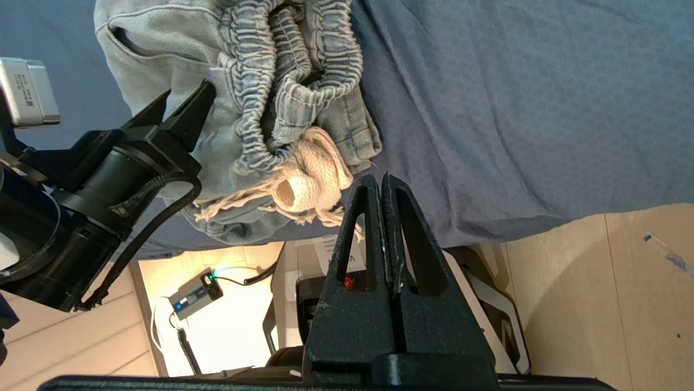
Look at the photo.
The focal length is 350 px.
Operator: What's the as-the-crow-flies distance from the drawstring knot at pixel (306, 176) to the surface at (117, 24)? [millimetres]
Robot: 217
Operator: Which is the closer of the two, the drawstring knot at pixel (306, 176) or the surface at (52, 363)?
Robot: drawstring knot at pixel (306, 176)
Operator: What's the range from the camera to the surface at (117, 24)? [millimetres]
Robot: 307
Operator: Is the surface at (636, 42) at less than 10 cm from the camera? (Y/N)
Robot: N.
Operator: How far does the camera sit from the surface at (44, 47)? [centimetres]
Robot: 47.9
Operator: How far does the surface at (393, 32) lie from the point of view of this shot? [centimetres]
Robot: 27.3
